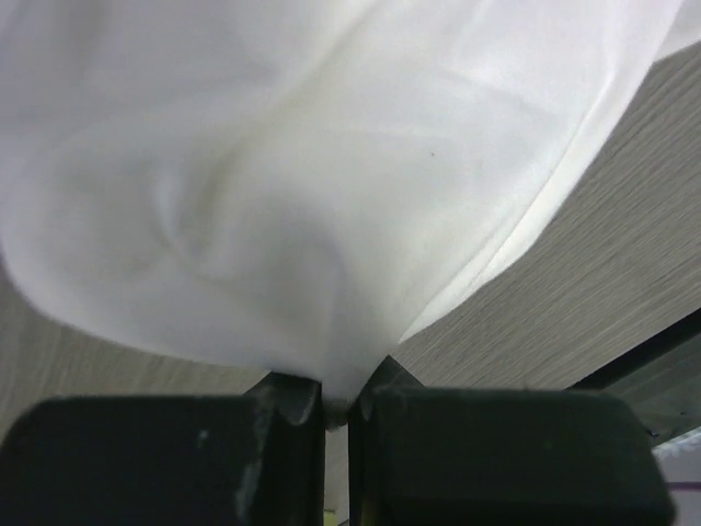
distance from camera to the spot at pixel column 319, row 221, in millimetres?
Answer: approx. 145 millimetres
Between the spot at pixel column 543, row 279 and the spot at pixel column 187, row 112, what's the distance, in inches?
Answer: approx. 6.6 inches
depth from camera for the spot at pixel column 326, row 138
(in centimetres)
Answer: approx. 14.3 centimetres
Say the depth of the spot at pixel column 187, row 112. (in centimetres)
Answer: approx. 13.9 centimetres
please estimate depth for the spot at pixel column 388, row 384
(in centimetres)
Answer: approx. 8.4 centimetres
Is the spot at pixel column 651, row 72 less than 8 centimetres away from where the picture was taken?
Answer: nope
